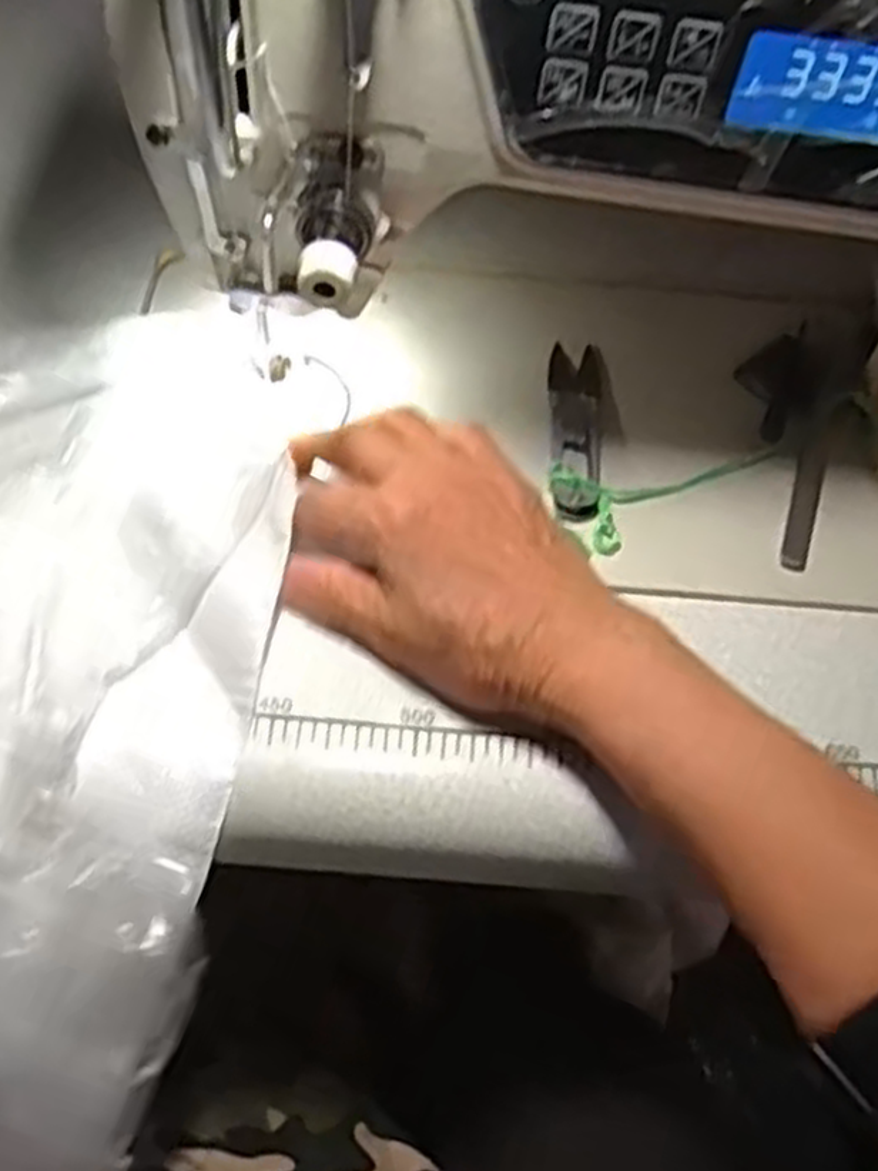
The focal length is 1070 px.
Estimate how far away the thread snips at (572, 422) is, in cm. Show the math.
Edge pixels: (585, 347), (585, 522)
Actual span ≈ 7.3 cm
Span in pixels = 522 − 347 = 175 px
Depth = focal length × actual span / span in pixels = 1070 × 7.3 / 175 = 44.6 cm
